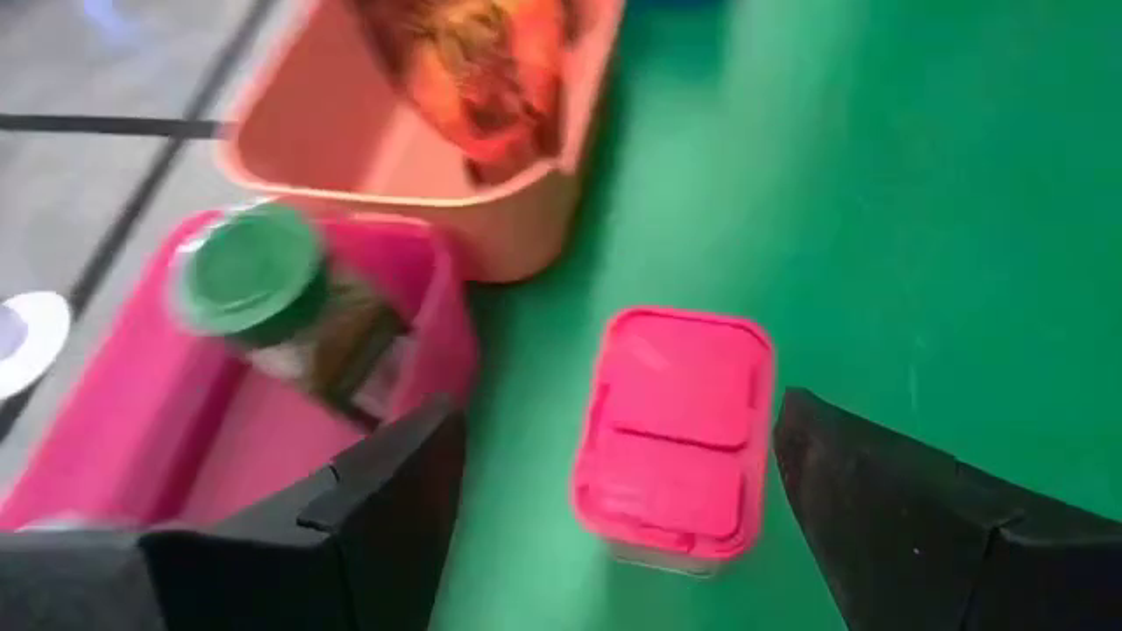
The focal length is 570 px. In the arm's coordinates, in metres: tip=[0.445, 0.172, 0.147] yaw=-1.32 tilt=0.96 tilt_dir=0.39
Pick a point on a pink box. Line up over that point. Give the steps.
Pink box: pixel (675, 430)
Going straight down, the gripper lands at: (639, 490)
Error right in the image ≈ 0.011 m
Error up in the image ≈ 0.015 m
Image right, in the arm's axes = (cos(yaw), sin(yaw)) = (cos(-1.32), sin(-1.32)) = (0.248, -0.969)
Image up, in the arm's axes = (-sin(yaw), cos(yaw)) = (0.969, 0.248)
Move = error right × image right + error up × image up = 0.011 × (0.248, -0.969) + 0.015 × (0.969, 0.248) = (0.017, -0.007) m
Goal = tip + move = (0.445, 0.172) + (0.017, -0.007) = (0.462, 0.165) m
Length of the move = √(0.017² + (-0.007)²) = 0.018 m
Lined up before the move (within 0.02 m)? 0.018 < 0.02, so yes
